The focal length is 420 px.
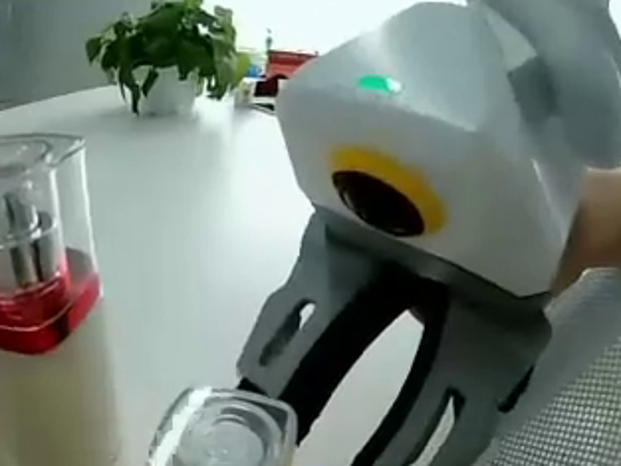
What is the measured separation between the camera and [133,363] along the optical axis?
0.773 ft

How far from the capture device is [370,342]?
0.474 ft

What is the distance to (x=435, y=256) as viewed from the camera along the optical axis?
0.11 m

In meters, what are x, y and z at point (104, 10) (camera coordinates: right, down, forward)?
(-1.191, -1.464, 2.153)

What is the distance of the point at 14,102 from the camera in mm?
2408

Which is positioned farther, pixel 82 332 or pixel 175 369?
pixel 175 369

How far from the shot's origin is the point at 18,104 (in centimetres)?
241.7

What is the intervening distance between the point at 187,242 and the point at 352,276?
0.28 meters

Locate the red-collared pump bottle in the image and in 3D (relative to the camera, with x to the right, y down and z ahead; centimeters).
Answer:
(24, 296), at (-7.1, 1.5, 8.6)

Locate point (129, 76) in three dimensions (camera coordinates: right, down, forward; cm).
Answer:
(-38.6, -36.8, 84.0)

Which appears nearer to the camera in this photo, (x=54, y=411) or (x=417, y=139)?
(x=417, y=139)

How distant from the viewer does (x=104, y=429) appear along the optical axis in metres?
0.12

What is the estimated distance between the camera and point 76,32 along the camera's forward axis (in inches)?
87.01

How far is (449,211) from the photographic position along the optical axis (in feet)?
0.27

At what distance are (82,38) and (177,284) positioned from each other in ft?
8.76

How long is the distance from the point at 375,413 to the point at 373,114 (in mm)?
212

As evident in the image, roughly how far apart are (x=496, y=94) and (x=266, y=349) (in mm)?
106

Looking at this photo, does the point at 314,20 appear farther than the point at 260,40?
Yes
